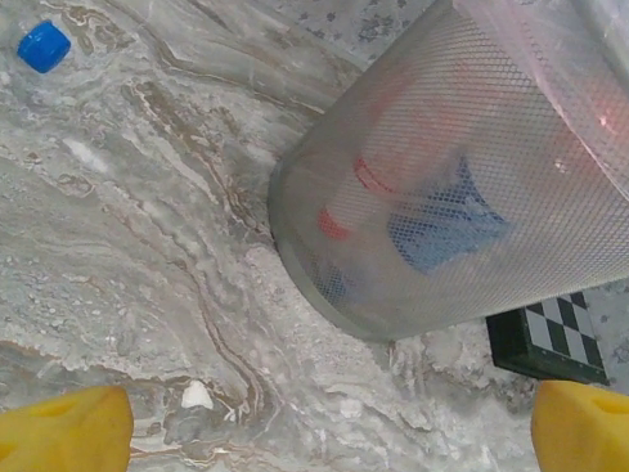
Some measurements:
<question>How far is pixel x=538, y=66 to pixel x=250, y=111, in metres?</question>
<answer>0.29 metres</answer>
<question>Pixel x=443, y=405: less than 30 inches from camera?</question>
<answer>yes</answer>
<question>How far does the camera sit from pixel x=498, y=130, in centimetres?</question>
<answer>27 centimetres</answer>
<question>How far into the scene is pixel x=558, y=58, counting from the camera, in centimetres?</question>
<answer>23 centimetres</answer>
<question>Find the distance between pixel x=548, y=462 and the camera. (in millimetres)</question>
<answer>88 millimetres</answer>
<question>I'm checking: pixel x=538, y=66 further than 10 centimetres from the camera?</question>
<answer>yes</answer>
